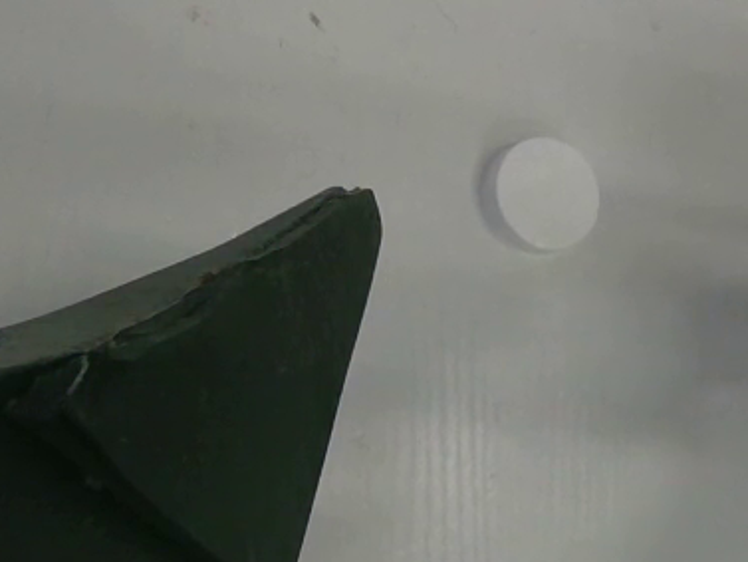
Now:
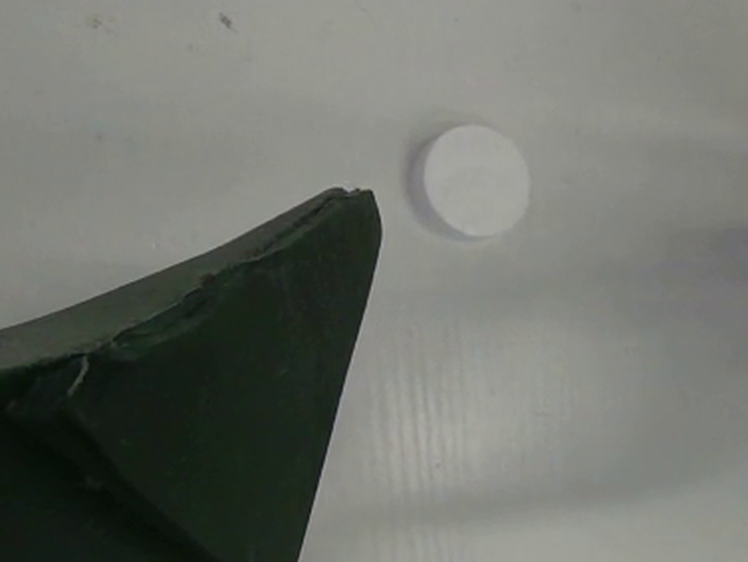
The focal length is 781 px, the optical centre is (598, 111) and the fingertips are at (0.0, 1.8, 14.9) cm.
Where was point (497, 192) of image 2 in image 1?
[567, 207]
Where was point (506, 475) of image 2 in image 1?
[557, 489]
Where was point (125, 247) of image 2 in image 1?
[205, 230]
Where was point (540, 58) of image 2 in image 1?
[615, 75]
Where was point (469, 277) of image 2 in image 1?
[534, 289]
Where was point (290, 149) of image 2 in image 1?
[368, 149]
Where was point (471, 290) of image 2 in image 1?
[535, 303]
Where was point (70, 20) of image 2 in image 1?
[171, 11]
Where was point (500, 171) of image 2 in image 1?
[571, 186]
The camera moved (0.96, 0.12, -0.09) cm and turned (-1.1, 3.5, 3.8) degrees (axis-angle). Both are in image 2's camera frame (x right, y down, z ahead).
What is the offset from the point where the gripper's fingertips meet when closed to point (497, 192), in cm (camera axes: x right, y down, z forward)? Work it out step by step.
Match in image 1: (567, 207)
Lens distortion: small
Corrected for the turn = (567, 207) rotated by (1.1, -3.5, -3.8) degrees = (525, 196)
Parallax in x = 525 - 497 = 28 px
Pixels from centre = 525 - 598 = -73 px
Depth = (focal length × move right - pixels from centre × move ahead) / parallax = (781 × 0.96 - (-73) × (-0.09)) / 28 = (749.76 - 6.57) / 28 = 743.19 / 28 = 26.5 cm
Right of the camera = (x - centre x) × depth / focal length = (497 - 598) × 26.5 / 781 = -3.4 cm
Down from the camera = (y - centre y) × depth / focal length = (192 - 111) × 26.5 / 781 = 2.7 cm
From the fingertips = (right, down, depth) - fingertips = (-3.4, 2.7, 26.5) - (0.0, 1.8, 14.9) = (-3.4, 0.9, 11.6) cm
Is that point where the fingertips would close? no
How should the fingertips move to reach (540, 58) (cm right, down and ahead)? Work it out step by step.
Match in image 1: (615, 75)
Lens distortion: small
Corrected for the turn = (615, 75) rotated by (1.1, -3.5, -3.8) degrees = (564, 60)
Parallax in x = 564 - 540 = 24 px
Pixels from centre = 564 - 598 = -34 px
Depth = (focal length × move right - pixels from centre × move ahead) / parallax = (781 × 0.96 - (-34) × (-0.09)) / 24 = (749.76 - 3.06) / 24 = 746.7 / 24 = 31.1 cm
Right of the camera = (x - centre x) × depth / focal length = (540 - 598) × 31.1 / 781 = -2.3 cm
Down from the camera = (y - centre y) × depth / focal length = (58 - 111) × 31.1 / 781 = -2.1 cm
From the fingertips = (right, down, depth) - fingertips = (-2.3, -2.1, 31.1) - (0.0, 1.8, 14.9) = (-2.3, -3.9, 16.2) cm
Is that point where the fingertips would close? no
